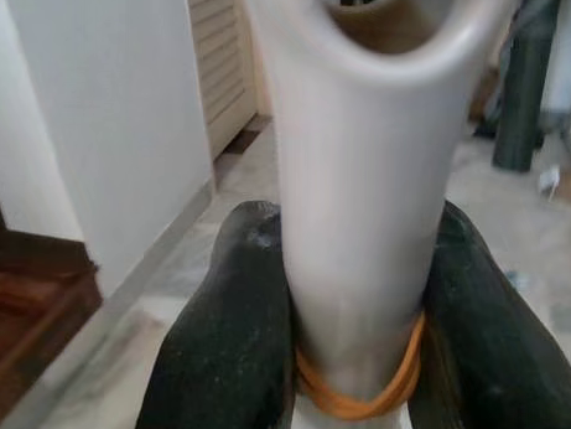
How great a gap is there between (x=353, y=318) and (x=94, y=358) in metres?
1.107

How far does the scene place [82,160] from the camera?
0.966 m

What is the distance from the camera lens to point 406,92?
71mm

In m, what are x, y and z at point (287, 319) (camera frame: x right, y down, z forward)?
(0.000, 0.014, 0.069)

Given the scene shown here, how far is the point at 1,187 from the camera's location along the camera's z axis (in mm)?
980

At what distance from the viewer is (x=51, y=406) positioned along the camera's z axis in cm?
95.6

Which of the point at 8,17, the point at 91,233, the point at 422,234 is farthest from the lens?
the point at 91,233

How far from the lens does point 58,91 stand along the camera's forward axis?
889 mm

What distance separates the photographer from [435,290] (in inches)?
2.67

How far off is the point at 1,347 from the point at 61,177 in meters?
0.301

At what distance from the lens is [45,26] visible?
0.846 metres

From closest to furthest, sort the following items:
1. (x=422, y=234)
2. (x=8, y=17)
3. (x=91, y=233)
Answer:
1. (x=422, y=234)
2. (x=8, y=17)
3. (x=91, y=233)

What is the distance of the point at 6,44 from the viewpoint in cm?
82.0

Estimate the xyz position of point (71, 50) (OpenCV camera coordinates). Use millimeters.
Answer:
(-383, -294, 906)

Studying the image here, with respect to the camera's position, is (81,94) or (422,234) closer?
(422,234)

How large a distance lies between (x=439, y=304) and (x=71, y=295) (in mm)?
1018

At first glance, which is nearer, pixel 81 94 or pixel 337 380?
pixel 337 380

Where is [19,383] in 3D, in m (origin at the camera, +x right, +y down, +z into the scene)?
(-0.447, 0.284, 0.881)

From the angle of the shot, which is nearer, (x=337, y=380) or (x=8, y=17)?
(x=337, y=380)

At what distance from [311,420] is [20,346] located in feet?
3.070

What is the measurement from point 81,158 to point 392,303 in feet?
3.241

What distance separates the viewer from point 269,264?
72 mm
